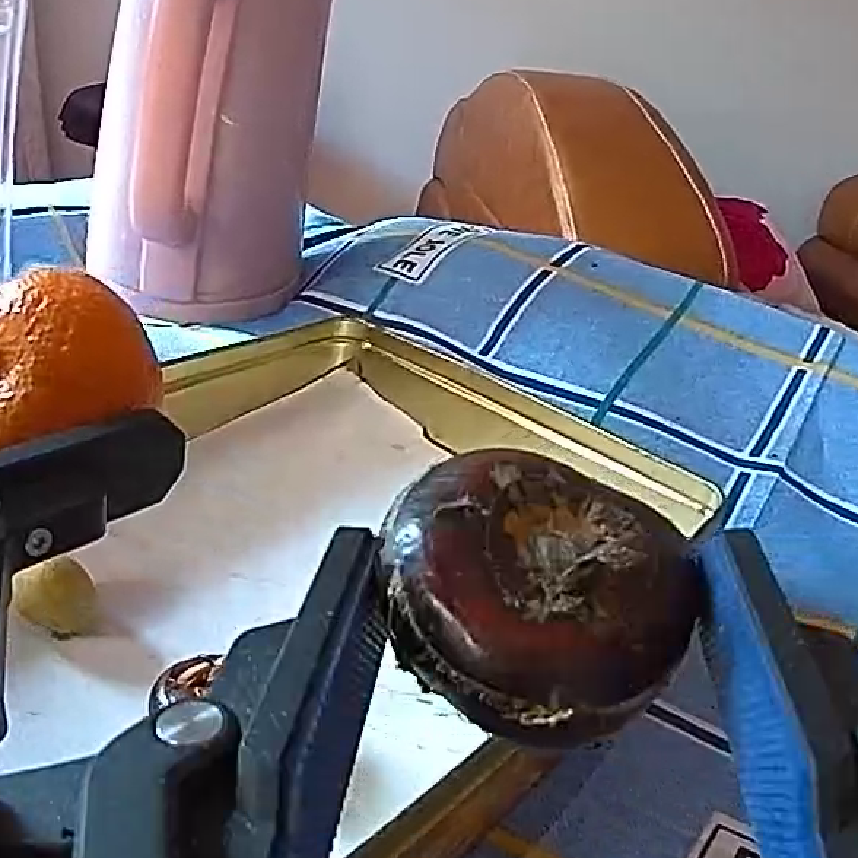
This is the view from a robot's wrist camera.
To put the small orange at (44, 352) dead centre, is aiming the camera a bit more to the right the correct fix?
Answer: no
With x increasing rightward in the image, would sorting the list [the dark brown round fruit at (546, 596), the pink kettle] by ascending x leave it unchanged?
Answer: no
First claim: the small orange at (44, 352) is nearer the camera than the pink kettle. Second claim: the pink kettle is nearer the camera than the small orange at (44, 352). Which is true, the first claim or the second claim?
Answer: the first claim
Relative to the pink kettle, is steering to the right a move toward or away from it?
Answer: away from
Rotate the picture 270 degrees clockwise. Does the dark brown round fruit at (546, 596) end up below or above the small orange at (44, 352)?
Answer: above
If objects in the photo were listed from top to bottom, which of the pink kettle or the dark brown round fruit at (546, 596) would come later?
Answer: the dark brown round fruit
